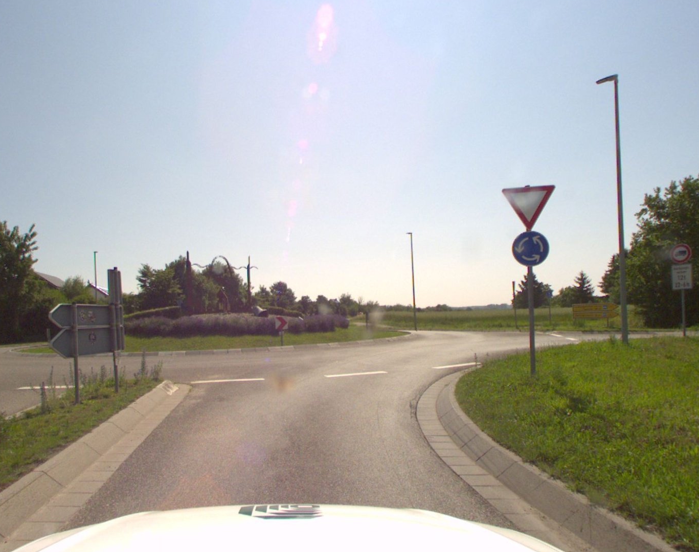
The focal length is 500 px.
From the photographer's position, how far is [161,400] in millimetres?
8059

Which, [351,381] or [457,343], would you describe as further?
[457,343]

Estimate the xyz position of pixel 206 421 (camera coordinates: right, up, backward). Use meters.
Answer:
(-2.05, -2.03, -6.68)

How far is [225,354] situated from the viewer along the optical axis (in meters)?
16.3

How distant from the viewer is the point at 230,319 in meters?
21.9

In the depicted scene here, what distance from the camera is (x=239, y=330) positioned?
21.7m

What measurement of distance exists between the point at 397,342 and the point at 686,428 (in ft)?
50.3

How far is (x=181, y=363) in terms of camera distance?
14129 mm

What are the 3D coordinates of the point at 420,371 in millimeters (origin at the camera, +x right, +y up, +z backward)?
(1569, -2278, -12049)

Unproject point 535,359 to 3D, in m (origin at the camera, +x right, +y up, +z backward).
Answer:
(4.32, -2.02, -12.62)

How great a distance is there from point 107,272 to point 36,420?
3078mm

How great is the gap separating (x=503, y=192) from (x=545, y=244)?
3.71 feet

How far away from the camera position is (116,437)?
554cm

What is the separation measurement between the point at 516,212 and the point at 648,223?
4591cm

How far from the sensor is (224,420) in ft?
22.3

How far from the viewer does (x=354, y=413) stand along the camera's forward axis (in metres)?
7.47

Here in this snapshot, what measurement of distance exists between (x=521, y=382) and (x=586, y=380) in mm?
957

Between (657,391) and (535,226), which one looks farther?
(535,226)

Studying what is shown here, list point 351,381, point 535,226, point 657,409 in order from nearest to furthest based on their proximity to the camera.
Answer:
point 657,409
point 535,226
point 351,381

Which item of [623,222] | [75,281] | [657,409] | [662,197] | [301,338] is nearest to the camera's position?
[657,409]

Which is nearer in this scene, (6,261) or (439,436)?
(439,436)

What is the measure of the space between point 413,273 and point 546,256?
34696 mm

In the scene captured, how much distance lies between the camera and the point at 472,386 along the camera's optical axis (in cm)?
824
